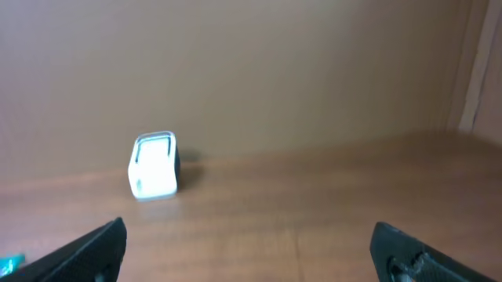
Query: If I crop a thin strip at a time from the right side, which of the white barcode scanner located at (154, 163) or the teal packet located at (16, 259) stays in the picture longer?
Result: the teal packet
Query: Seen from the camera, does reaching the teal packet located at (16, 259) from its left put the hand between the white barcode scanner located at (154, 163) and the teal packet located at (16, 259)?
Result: no
